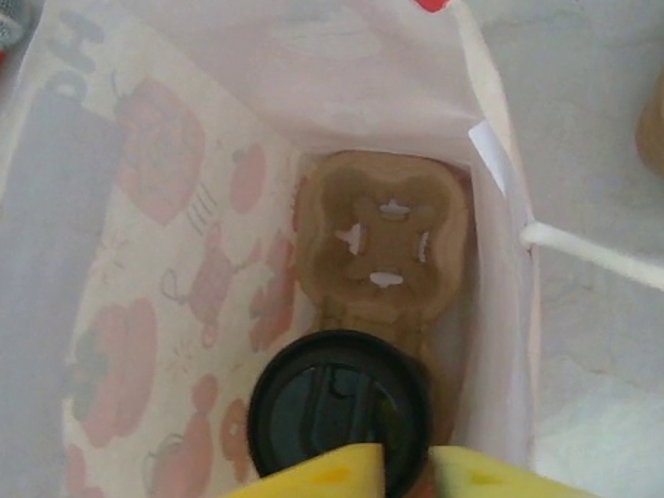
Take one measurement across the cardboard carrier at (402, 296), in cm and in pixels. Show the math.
True span ≈ 9.4 cm
Edge pixels: (306, 294), (456, 298)
Span in the image = √((456 − 306)² + (298 − 294)²) = 150 px
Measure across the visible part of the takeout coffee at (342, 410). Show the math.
True span ≈ 8.7 cm
Edge pixels: (253, 391), (431, 430)
Span in the image = √((431 − 253)² + (430 − 391)²) = 182 px
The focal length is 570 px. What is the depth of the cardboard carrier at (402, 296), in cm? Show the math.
Depth = focal length × true span / span in the image = 570 × 9.4 / 150 = 35.7 cm
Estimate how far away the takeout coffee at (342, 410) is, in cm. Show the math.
Depth = focal length × true span / span in the image = 570 × 8.7 / 182 = 27.2 cm
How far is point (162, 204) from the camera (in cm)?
22.1
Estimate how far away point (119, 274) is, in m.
0.205
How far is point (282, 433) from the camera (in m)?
0.262
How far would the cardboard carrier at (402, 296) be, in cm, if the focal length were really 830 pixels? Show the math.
Depth = focal length × true span / span in the image = 830 × 9.4 / 150 = 52.0 cm
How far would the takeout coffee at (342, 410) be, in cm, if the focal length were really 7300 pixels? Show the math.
Depth = focal length × true span / span in the image = 7300 × 8.7 / 182 = 349.0 cm
